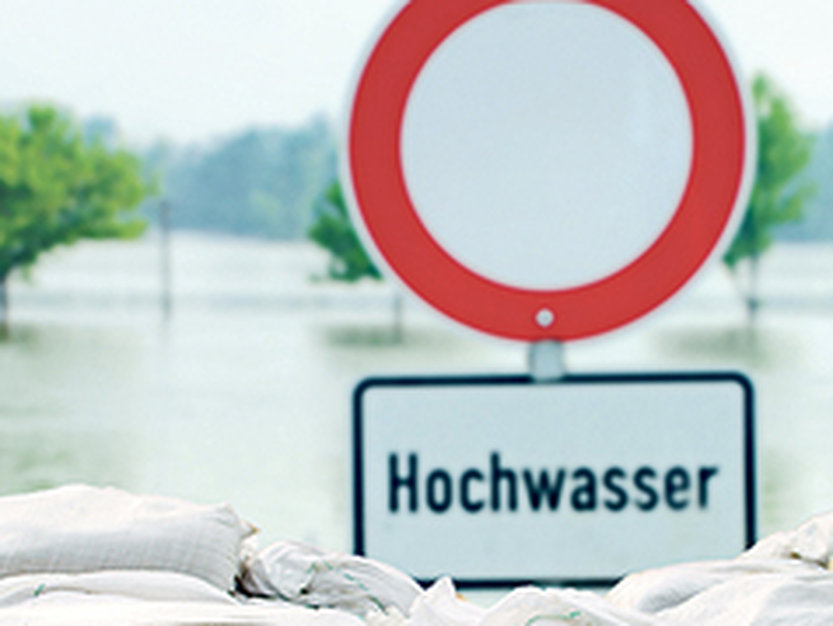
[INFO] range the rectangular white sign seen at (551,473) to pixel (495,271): 1 foot.
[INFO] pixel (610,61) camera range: 10 feet.
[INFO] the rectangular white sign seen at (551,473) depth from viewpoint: 10 feet.
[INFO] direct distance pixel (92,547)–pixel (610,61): 4 feet.
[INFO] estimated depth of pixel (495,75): 10 feet.
